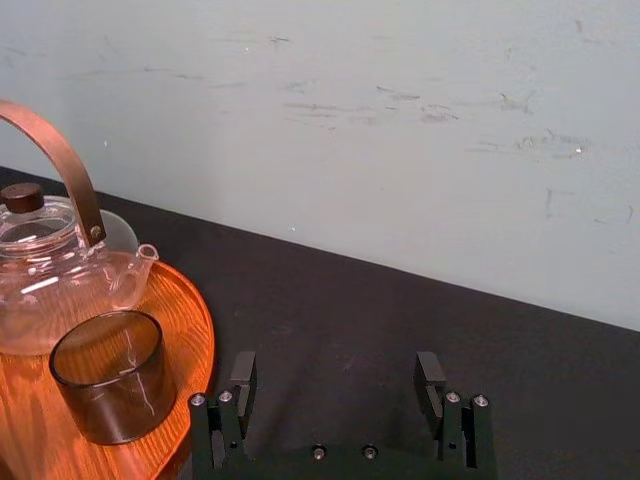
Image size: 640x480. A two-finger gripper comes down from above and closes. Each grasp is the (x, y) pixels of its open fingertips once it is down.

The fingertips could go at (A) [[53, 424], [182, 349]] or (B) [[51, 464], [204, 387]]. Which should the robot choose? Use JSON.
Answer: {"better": "A", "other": "slips"}

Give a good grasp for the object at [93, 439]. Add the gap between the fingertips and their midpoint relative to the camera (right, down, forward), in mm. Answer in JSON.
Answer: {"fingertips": [[43, 408], [183, 349]], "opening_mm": 87, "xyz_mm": [-136, 87, 261]}

